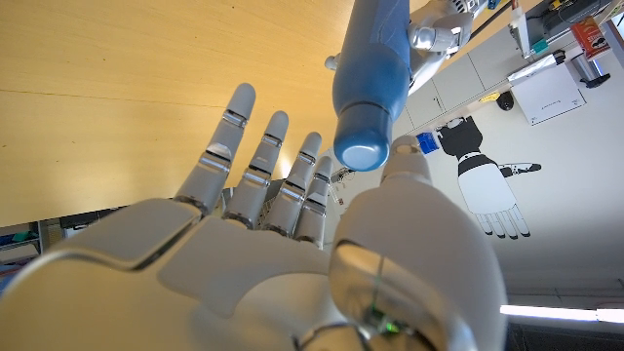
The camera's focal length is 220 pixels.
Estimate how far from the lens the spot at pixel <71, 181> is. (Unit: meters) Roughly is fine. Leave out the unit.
0.8
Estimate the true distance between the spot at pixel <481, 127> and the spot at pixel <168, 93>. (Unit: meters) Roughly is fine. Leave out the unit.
3.7
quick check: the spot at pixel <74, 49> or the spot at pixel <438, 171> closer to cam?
spot at pixel <74, 49>
